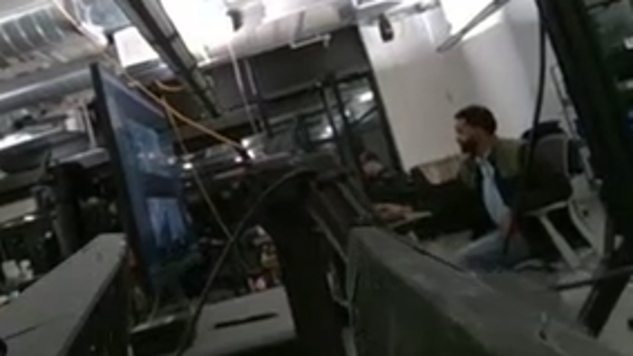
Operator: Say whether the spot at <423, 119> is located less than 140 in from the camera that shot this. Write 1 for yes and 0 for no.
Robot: 0
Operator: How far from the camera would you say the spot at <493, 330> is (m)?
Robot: 0.078 m.
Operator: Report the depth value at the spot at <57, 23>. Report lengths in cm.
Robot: 375.1 cm.
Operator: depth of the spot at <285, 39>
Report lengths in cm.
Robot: 479.2 cm.
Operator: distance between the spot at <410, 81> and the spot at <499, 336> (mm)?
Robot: 4786 mm.
